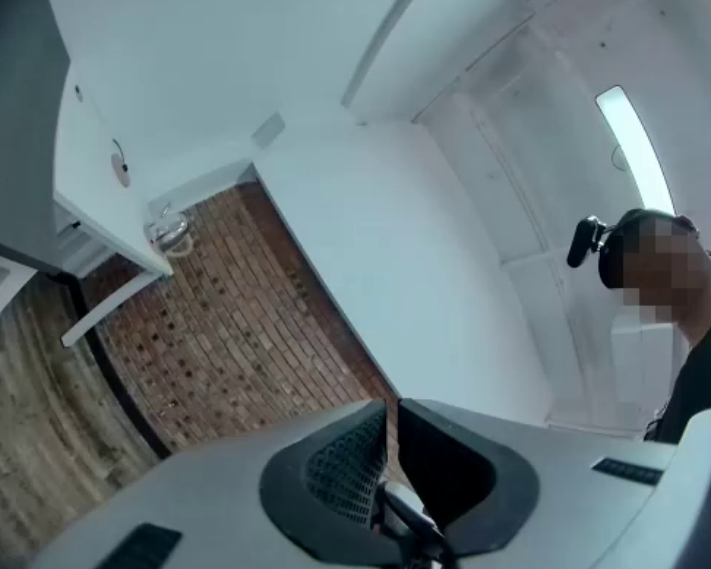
Compute the norm of the vector from the point at x=334, y=136 to the point at x=369, y=350. (in feet)
=> About 4.9 feet.
At what distance from the camera does the point at x=366, y=261 appear in feet?
=> About 4.7 feet.
Estimate how far the point at x=495, y=242 lies from the point at x=487, y=291 in the physical scene. (in feet)
=> About 1.8 feet.
